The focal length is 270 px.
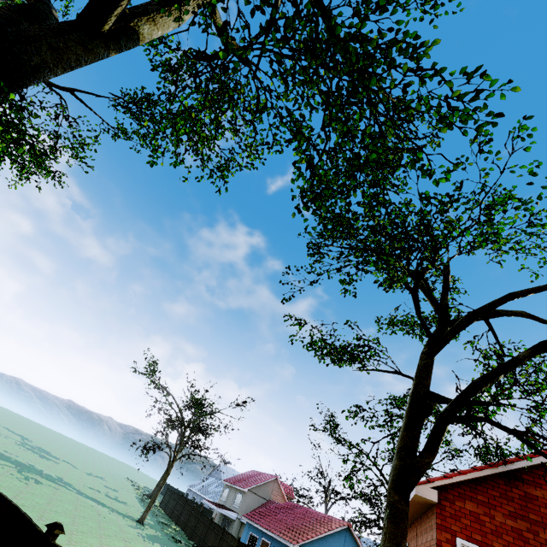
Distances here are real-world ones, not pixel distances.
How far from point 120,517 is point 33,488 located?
8649 millimetres

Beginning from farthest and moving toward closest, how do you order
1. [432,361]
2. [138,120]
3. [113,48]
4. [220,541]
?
1. [138,120]
2. [220,541]
3. [432,361]
4. [113,48]

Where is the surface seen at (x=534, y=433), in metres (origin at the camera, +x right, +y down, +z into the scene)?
(6.75, 4.14, 7.07)

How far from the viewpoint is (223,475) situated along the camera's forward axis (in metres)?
57.0

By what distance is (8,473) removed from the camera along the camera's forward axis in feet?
63.0

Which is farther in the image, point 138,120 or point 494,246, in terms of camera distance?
point 138,120

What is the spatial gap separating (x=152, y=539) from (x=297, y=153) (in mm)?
30339

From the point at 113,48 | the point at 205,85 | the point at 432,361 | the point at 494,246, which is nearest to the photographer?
the point at 113,48

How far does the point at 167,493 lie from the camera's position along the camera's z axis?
41719mm

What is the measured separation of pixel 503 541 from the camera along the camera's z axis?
7.69 meters

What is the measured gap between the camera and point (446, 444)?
49.6 feet

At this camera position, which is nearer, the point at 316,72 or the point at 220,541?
the point at 316,72

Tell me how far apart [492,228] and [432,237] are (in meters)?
1.48

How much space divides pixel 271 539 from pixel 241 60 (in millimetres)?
37281

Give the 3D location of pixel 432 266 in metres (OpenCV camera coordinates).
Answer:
(5.25, -0.24, 9.06)

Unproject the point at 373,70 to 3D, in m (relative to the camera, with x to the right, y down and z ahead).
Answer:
(1.64, -3.32, 4.47)

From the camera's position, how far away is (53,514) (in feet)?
53.0

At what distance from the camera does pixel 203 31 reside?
16.9 feet

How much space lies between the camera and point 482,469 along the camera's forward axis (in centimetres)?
898

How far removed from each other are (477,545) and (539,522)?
6.33 feet

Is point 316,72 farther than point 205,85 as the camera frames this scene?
No

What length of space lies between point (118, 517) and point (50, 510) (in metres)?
9.60

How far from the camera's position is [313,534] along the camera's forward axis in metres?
24.4
